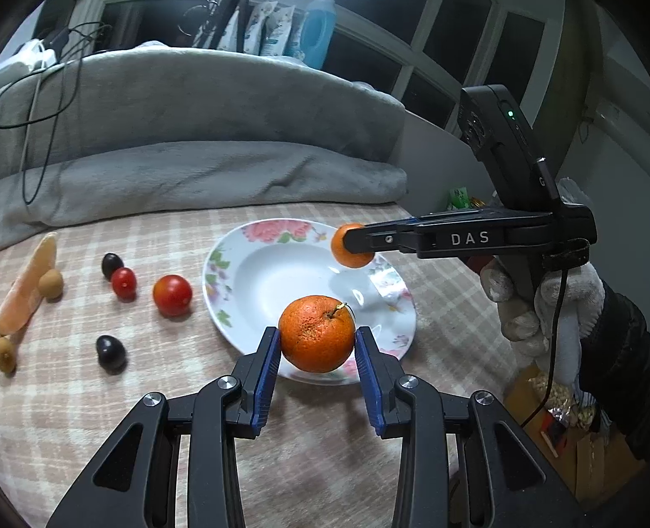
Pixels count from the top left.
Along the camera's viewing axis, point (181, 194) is 258 mm out.
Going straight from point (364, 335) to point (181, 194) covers 262 mm.
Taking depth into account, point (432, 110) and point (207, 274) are 1835 mm apart.
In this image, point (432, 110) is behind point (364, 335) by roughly 1303 mm.
